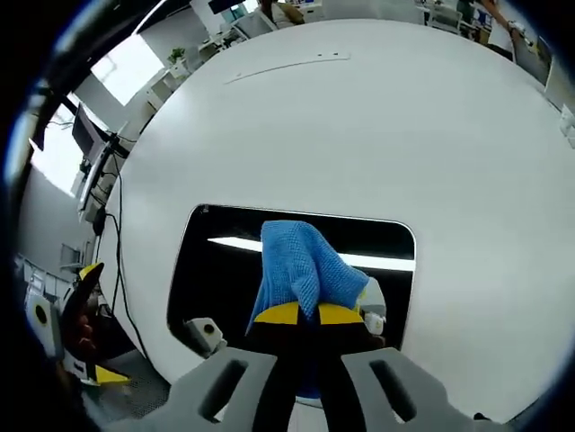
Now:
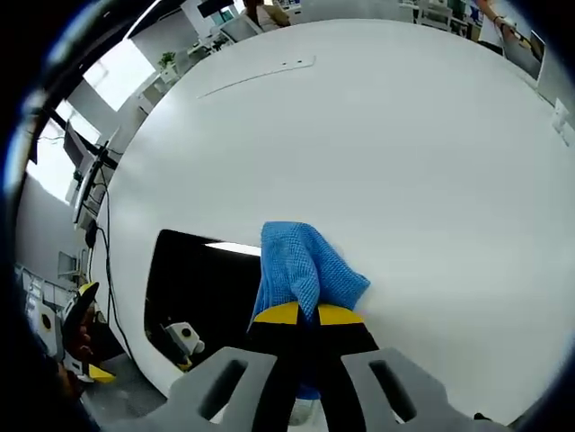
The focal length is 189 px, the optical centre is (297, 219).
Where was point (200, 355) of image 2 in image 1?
hidden
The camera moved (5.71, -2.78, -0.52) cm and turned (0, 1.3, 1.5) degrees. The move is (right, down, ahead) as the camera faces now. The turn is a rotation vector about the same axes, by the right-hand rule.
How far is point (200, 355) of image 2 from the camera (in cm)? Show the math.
Same point in image 1: hidden, so can't triangulate
Depth ≈ 13.0 cm
